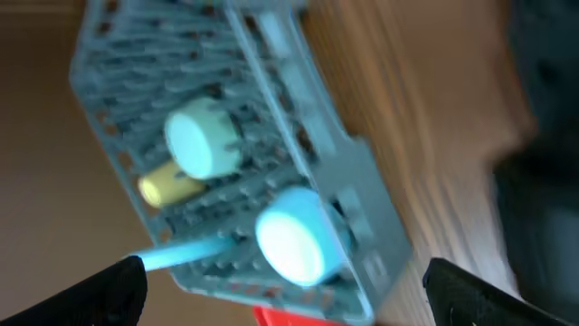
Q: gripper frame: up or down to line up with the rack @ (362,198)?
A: Down.
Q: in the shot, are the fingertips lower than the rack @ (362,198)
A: Yes.
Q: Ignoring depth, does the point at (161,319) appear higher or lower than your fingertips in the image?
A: Lower.
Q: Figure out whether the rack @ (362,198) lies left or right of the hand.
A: Right.
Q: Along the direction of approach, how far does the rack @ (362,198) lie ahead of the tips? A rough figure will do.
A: ~0.19 metres.
